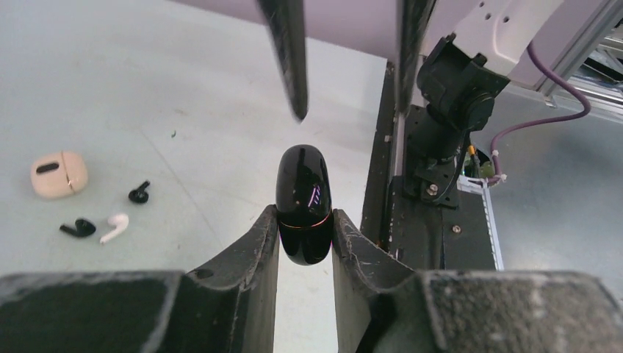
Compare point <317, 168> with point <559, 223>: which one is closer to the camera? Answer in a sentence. Point <317, 168> is closest.
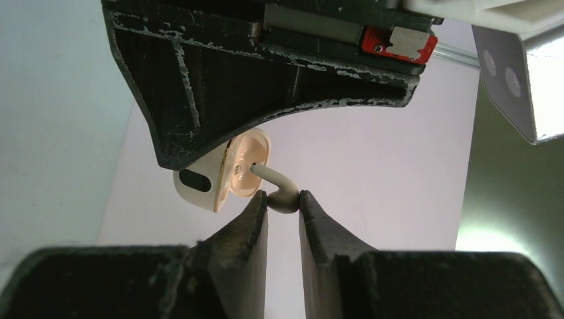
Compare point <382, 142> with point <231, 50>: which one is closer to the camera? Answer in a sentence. Point <231, 50> is closest.
